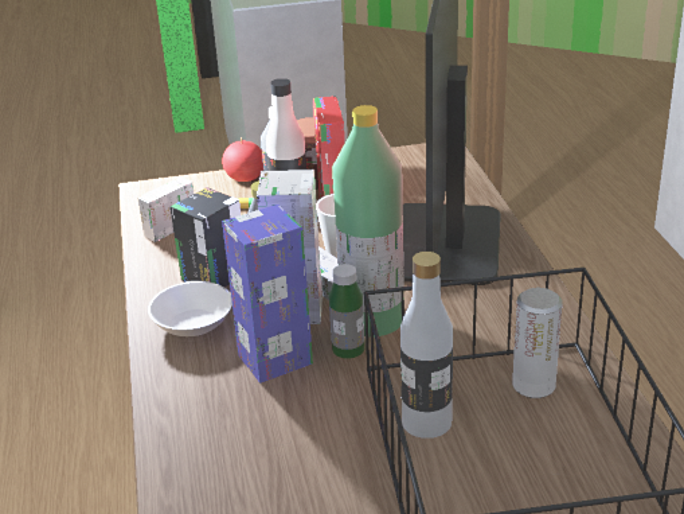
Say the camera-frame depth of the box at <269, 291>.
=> 1.26 m
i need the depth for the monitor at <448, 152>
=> 1.47 m
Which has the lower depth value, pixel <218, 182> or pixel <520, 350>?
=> pixel <520, 350>
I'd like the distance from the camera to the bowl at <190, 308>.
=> 1.46 m
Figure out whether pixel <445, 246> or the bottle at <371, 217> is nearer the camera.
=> the bottle at <371, 217>
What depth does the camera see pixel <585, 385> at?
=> 1.29 m
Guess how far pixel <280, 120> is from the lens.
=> 1.58 m
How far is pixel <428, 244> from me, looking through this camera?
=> 1.27 m
